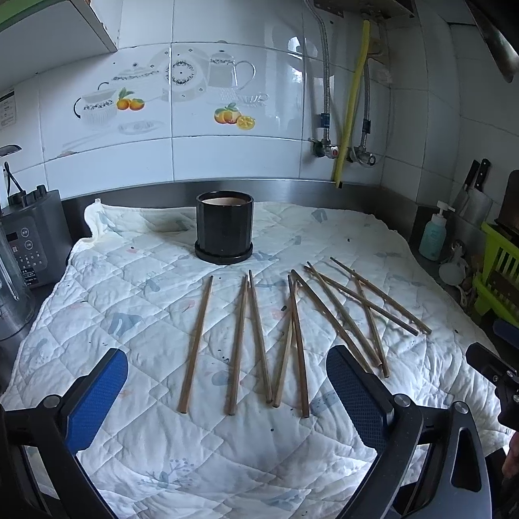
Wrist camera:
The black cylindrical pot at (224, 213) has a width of 10cm.
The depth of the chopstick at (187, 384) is 24cm.
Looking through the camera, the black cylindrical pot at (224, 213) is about 40cm away.
